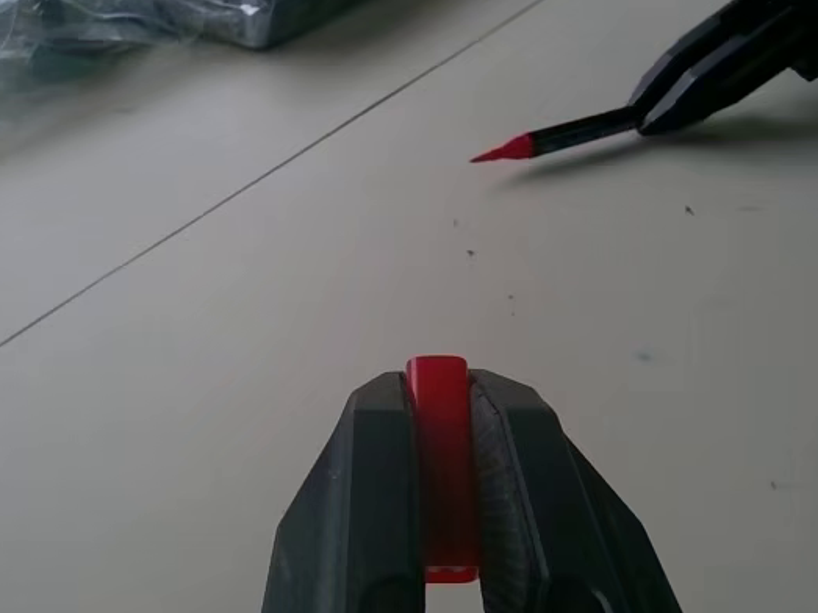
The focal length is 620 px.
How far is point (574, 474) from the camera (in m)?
0.069
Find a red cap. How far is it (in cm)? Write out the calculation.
Position in the image: (440, 437)
Opposite edges: (437, 356), (449, 582)
Span in the image = √((449 - 437)² + (582 - 356)²) = 226 px
Actual span ≈ 3.2 cm
Distance from the camera = focal length · actual span / span in the image = 620 · 3.2 / 226 = 8.8 cm
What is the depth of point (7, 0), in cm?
34.7
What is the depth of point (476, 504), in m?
0.081
